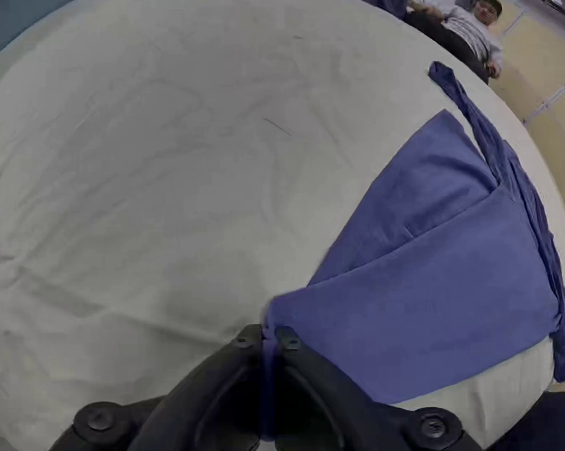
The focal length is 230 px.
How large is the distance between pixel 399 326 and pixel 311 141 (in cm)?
14.0

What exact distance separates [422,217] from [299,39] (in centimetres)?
25.4

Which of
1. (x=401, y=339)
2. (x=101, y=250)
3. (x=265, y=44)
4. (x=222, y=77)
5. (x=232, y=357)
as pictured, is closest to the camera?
(x=232, y=357)

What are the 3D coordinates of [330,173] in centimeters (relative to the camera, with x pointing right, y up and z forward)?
(3.2, 3.6, 15.4)

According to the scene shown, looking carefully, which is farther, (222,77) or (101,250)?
(222,77)

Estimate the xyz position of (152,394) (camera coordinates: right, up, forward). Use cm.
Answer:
(-6.1, -8.2, 8.1)

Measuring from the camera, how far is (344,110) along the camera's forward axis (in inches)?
7.36

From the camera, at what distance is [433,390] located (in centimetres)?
12.3

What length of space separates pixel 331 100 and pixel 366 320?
18.1 cm

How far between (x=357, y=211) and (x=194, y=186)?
0.102m

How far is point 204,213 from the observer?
0.398 feet

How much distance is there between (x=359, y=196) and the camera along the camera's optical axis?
6.02 inches

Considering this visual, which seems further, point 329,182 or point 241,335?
point 329,182

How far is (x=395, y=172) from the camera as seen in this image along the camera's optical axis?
0.173 meters

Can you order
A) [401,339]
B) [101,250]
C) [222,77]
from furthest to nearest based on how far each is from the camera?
[222,77]
[401,339]
[101,250]

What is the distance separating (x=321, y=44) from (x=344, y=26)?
152 mm

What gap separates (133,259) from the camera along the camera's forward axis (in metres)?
0.102

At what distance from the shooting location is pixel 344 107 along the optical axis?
0.622 ft

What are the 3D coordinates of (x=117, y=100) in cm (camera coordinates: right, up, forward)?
(-12.6, 9.7, 13.4)

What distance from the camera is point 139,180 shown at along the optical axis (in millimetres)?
118

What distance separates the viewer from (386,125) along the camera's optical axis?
197 millimetres

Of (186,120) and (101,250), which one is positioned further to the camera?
(186,120)

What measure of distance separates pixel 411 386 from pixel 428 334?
1.52 inches
